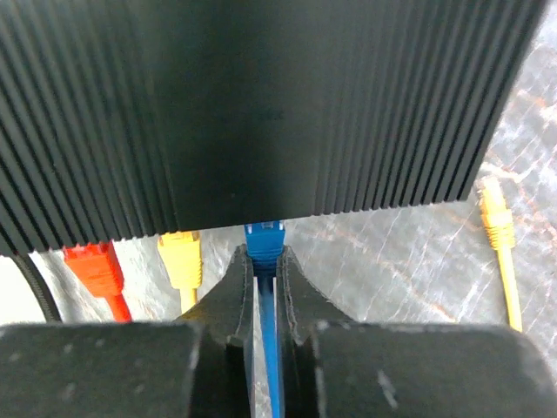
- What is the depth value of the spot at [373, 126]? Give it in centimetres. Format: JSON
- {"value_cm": 9.6}
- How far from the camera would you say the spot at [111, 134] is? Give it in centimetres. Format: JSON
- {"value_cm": 8.5}
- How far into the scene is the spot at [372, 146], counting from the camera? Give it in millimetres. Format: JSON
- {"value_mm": 99}
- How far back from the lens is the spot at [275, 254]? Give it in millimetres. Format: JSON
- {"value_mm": 125}
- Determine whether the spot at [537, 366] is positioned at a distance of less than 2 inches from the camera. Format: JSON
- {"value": true}
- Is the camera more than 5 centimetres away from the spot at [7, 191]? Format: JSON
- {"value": true}
